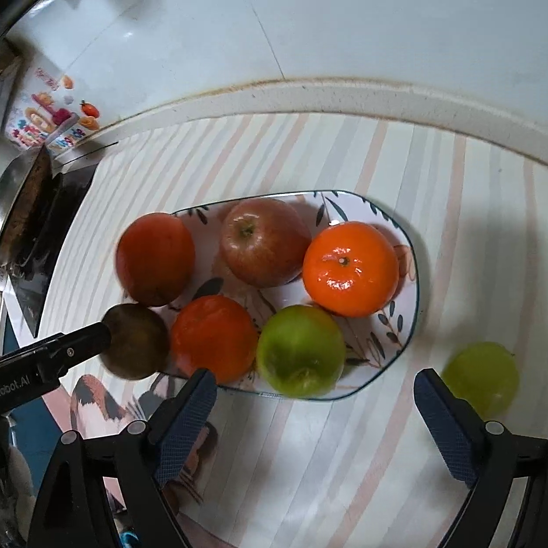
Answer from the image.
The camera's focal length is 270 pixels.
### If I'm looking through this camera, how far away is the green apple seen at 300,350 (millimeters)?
The green apple seen at 300,350 sits about 141 mm away.

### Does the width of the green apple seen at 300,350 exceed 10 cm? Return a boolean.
false

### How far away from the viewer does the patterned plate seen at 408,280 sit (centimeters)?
Estimated at 17.3 cm.

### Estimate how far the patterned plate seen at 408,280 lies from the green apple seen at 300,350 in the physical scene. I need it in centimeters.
Looks like 8.7 cm.

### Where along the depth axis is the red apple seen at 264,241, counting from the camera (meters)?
I'd say 0.161 m.

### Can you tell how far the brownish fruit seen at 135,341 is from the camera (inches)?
Looks like 6.5 in.

